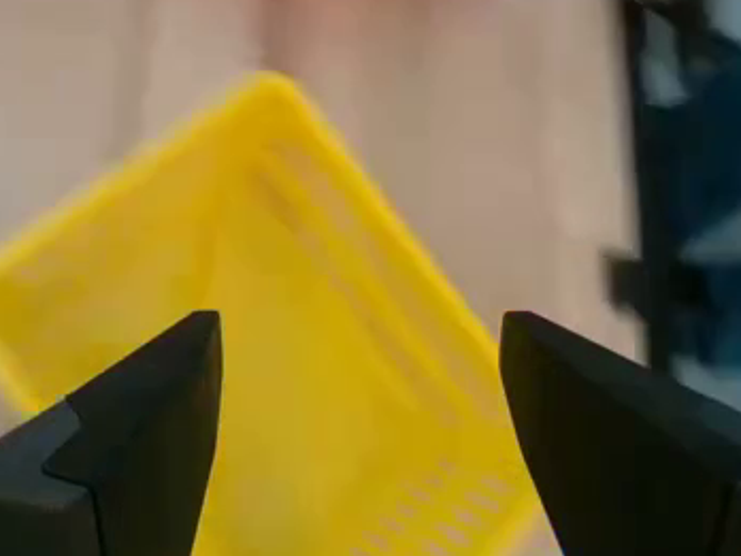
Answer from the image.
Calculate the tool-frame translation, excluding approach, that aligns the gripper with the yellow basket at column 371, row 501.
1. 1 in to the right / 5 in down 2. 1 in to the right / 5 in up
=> 1. 1 in to the right / 5 in down
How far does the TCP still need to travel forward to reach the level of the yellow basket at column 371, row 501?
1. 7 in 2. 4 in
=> 2. 4 in
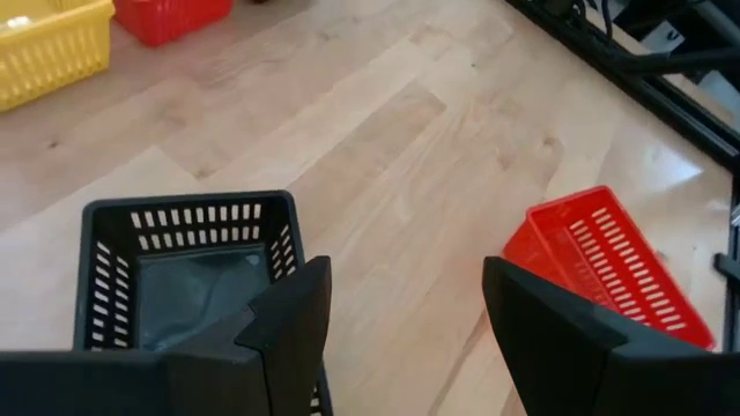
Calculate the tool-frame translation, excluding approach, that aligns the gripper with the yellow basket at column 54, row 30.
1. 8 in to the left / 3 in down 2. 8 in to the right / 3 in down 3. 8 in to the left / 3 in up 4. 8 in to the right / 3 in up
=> 3. 8 in to the left / 3 in up
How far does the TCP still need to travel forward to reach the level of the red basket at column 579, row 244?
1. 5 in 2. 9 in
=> 2. 9 in
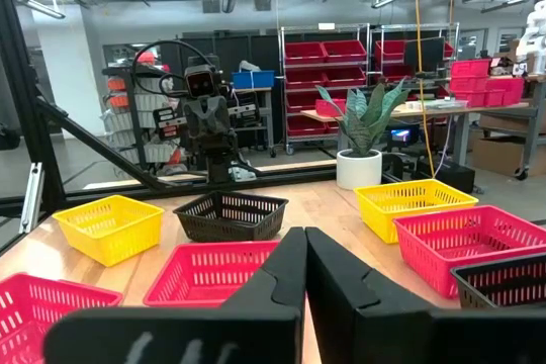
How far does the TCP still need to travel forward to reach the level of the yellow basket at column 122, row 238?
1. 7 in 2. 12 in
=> 2. 12 in
